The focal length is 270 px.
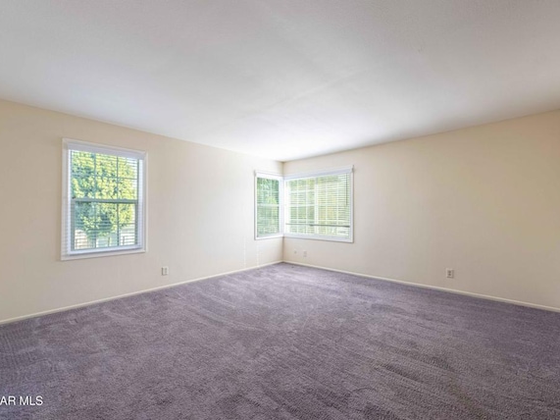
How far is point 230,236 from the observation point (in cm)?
535

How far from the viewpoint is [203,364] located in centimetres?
219

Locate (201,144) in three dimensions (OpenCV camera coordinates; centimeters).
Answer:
(-138, -116, 488)

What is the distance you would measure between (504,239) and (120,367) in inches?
179

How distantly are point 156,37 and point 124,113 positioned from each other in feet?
6.00

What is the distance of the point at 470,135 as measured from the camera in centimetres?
384

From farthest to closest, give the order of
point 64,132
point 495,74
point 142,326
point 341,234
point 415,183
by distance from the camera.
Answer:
point 341,234, point 415,183, point 64,132, point 142,326, point 495,74

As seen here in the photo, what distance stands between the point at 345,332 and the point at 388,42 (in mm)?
2567

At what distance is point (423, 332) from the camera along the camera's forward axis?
8.88 feet

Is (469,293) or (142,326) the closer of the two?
(142,326)

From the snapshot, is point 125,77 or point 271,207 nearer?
point 125,77

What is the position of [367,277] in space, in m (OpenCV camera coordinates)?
(1.58, 1.21, 4.90)

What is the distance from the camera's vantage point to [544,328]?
273cm

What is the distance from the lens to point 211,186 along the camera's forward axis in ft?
16.5

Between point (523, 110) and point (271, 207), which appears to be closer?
point (523, 110)

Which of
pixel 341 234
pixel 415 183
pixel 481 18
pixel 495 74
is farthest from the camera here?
pixel 341 234

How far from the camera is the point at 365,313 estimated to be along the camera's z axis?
3.22 meters

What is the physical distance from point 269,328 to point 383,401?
53.2 inches

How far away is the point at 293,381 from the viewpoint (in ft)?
6.43

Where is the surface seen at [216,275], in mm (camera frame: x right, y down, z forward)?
(-1166, 1199, 5062)

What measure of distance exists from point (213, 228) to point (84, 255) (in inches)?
77.7

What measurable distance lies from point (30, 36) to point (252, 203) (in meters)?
4.12

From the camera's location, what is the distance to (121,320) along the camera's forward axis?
122 inches
